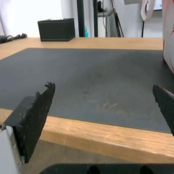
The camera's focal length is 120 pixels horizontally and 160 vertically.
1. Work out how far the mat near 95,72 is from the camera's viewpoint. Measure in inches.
14.9 in.
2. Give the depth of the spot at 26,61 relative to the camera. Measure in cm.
51.2 cm.
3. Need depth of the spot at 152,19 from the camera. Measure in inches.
97.2 in.
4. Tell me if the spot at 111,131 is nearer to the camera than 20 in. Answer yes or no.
Yes.
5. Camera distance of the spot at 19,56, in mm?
567 mm.
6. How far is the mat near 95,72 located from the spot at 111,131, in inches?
7.8 in.
